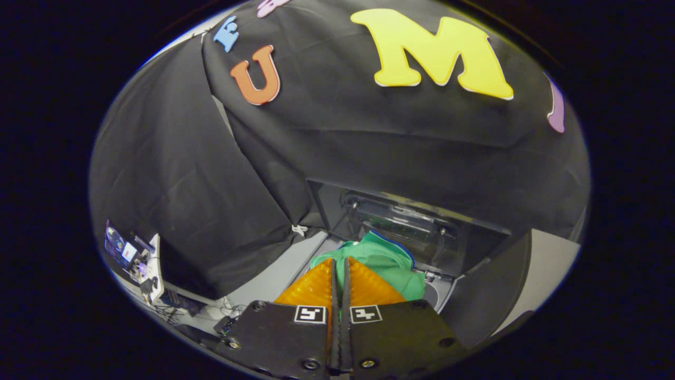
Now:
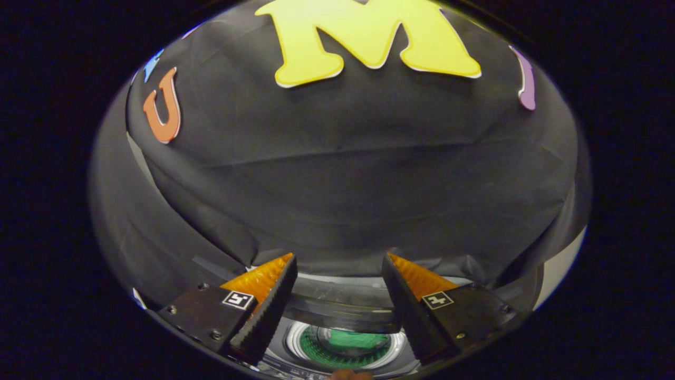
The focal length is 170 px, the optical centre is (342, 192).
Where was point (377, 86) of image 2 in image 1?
[440, 94]
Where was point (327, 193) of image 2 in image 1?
[393, 164]
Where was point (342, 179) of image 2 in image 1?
[407, 154]
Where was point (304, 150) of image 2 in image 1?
[385, 129]
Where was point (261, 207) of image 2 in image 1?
[333, 168]
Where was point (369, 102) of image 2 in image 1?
[434, 106]
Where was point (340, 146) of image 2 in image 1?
[411, 131]
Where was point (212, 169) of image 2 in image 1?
[299, 131]
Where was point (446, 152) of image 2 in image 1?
[481, 149]
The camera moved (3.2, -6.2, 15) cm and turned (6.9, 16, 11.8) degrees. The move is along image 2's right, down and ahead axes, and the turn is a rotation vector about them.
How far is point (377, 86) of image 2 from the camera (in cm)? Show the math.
In image 1: (440, 94)
Lens distortion: too large to triangulate
Depth by eye: about 22.0 cm
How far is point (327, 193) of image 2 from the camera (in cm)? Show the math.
In image 1: (393, 164)
Lens distortion: small
Without the rotation = (393, 164) rotated by (-6.9, -16, -11.8) degrees = (340, 181)
Shift in x = 340 - 327 = 13 px
Pixels from centre = 340 - 342 = -2 px
Depth = (focal length * move right - pixels from centre * move ahead) / shift = (170 * 3.2 - (-2) * 15) / 13 = (544 - (-30)) / 13 = 574 / 13 = 44.2 cm
